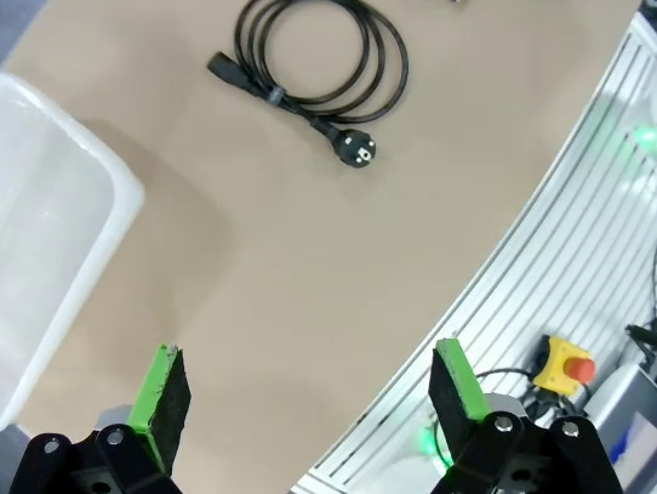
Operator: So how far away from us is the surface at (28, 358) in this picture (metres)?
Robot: 0.43
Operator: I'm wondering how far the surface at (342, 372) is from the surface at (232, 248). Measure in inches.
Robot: 7
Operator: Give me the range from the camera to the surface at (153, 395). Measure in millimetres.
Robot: 110
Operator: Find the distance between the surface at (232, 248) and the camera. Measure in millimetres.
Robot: 445
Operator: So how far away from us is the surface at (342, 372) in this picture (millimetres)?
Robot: 473
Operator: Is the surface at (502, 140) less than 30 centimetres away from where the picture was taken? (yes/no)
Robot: no
